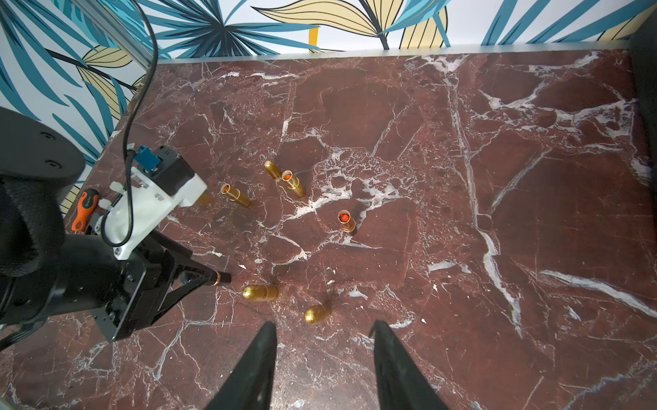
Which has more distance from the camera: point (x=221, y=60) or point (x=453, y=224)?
point (x=221, y=60)

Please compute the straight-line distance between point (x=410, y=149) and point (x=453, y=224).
12.3 centimetres

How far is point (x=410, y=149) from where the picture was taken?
36.1 centimetres

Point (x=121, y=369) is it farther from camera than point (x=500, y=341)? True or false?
true

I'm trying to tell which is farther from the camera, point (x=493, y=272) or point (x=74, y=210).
point (x=74, y=210)

